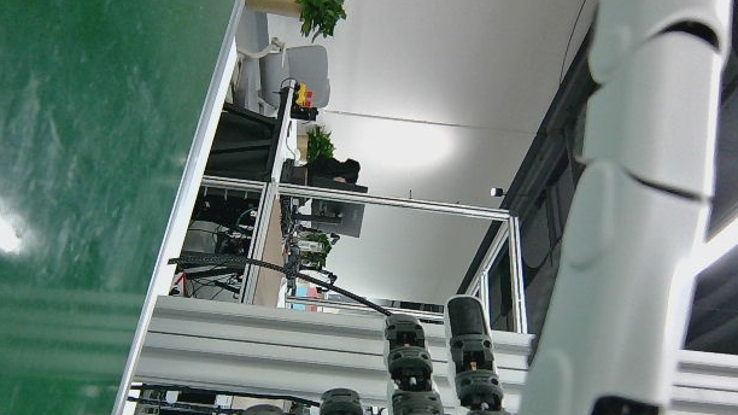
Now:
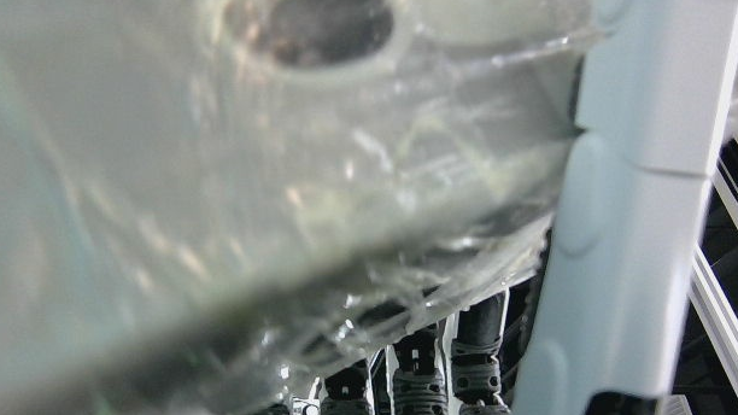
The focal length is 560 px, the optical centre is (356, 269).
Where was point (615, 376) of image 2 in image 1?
moved
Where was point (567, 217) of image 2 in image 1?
moved
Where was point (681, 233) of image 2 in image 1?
moved
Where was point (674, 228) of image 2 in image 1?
moved
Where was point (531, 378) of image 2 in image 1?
moved
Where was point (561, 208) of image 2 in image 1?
moved
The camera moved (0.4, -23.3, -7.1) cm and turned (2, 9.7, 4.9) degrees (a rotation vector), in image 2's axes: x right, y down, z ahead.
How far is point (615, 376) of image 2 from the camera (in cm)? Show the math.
Same point in image 1: it moved, so can't triangulate
Estimated depth ≈ 12.4 cm
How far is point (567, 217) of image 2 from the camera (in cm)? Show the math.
Same point in image 1: it moved, so can't triangulate
Estimated depth ≈ 13.7 cm
